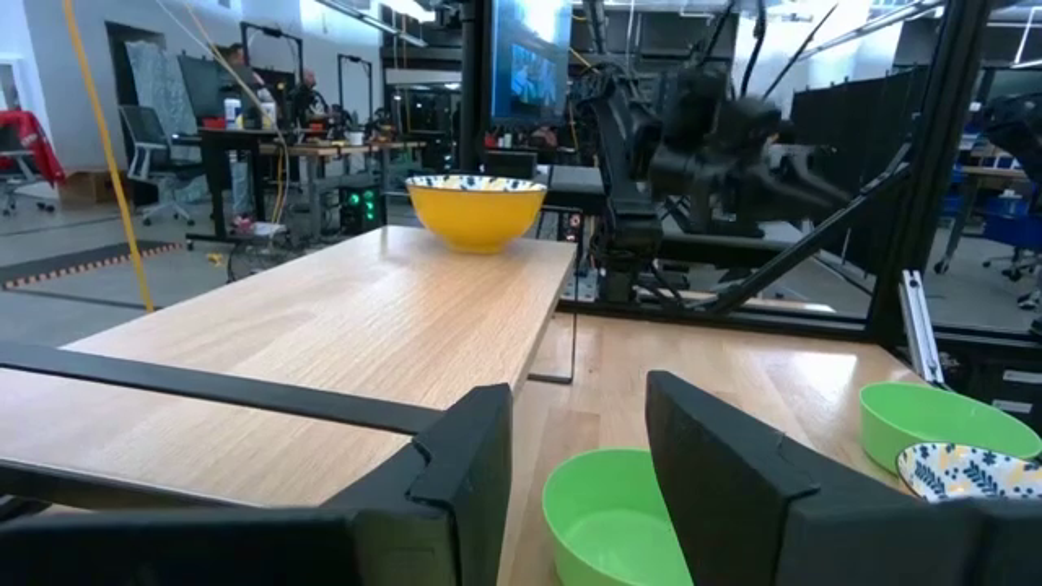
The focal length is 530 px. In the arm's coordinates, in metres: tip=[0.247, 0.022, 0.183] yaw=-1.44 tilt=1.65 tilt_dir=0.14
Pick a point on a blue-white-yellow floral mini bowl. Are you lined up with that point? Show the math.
Blue-white-yellow floral mini bowl: at (946, 471)
Spot straight below the gripper: (558, 562)
Error right in the picture ≈ 0.295 m
Error up in the picture ≈ 0.222 m
Picture right, in the arm's axes = (cos(yaw), sin(yaw)) = (cos(-1.44), sin(-1.44)) = (0.130, -0.991)
Picture up, in the arm's axes = (-sin(yaw), cos(yaw)) = (0.991, 0.130)
Move = error right × picture right + error up × picture up = 0.295 × (0.130, -0.991) + 0.222 × (0.991, 0.130) = (0.258, -0.263) m
Goal = tip + move = (0.247, 0.022) + (0.258, -0.263) = (0.505, -0.241) m
Length of the move = √(0.258² + (-0.263)²) = 0.368 m
Lined up (within 0.02 m)? 0.368 ≥ 0.02, so no
